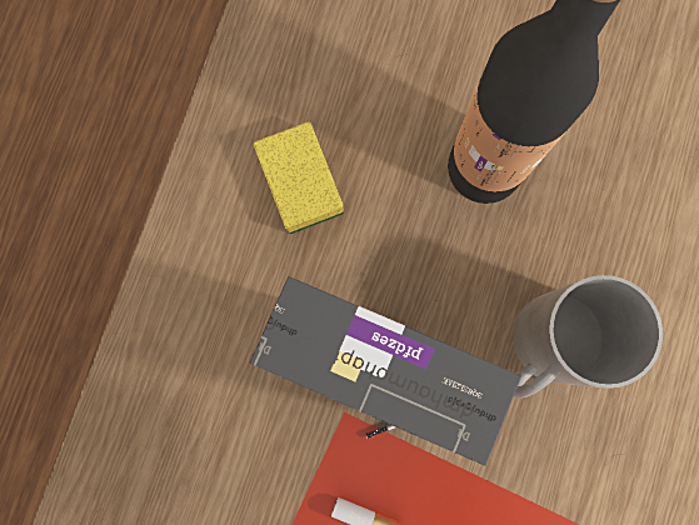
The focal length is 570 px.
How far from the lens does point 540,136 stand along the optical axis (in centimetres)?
40.7

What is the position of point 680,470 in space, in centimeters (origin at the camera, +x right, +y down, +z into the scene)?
(31.5, 19.8, 52.1)

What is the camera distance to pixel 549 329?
439mm

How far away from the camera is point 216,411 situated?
0.543 meters

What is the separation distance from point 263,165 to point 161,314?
0.176m

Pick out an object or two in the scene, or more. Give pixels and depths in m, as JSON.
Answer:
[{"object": "bottle", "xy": [543, 73], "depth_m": 0.358}, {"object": "box", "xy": [387, 370], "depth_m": 0.339}]

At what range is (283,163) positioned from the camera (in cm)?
55.5

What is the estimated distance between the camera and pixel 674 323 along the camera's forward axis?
0.546 meters

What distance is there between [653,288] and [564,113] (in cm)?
26.3

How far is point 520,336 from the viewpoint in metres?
0.519

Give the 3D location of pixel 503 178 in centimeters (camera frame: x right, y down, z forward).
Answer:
(13.3, -7.2, 49.5)

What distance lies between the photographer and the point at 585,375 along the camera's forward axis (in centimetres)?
52.3

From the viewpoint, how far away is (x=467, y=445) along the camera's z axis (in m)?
0.330
